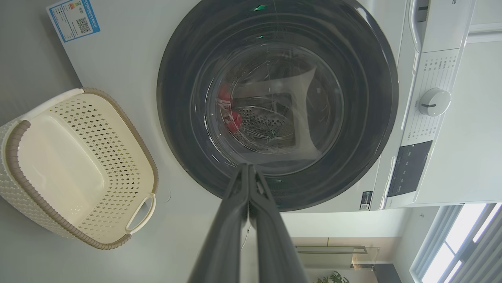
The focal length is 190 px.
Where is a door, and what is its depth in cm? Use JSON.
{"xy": [180, 129], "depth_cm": 38.1}
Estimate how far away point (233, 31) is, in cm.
31.8
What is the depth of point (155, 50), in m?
0.340
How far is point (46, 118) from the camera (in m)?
0.344
